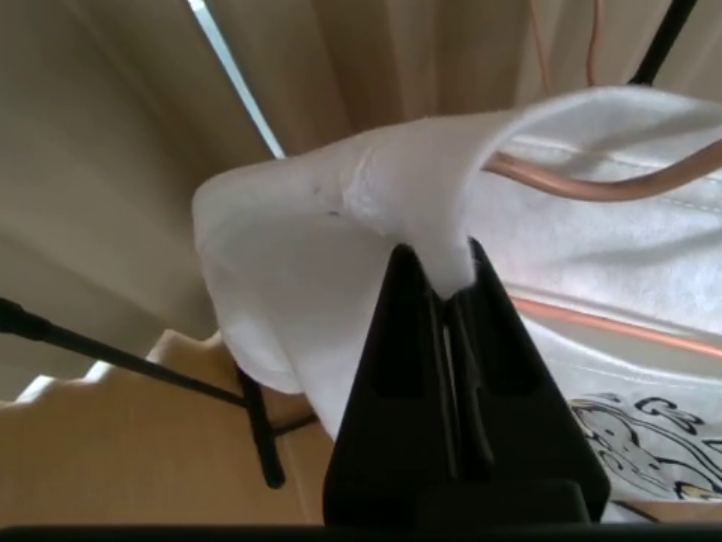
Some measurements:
Question: Compared with the surface at (200, 73), is the surface at (611, 21) closer to the camera? (Y/N)
Answer: N

Question: What's farther from the viewpoint: the surface at (172, 167) or the surface at (30, 60)?
Answer: the surface at (172, 167)

Question: What's the camera depth reading for the surface at (89, 59) in mm?
Answer: 539 millimeters

Question: How far from the surface at (119, 488) is the surface at (253, 70) in mm?
Answer: 1127 millimeters

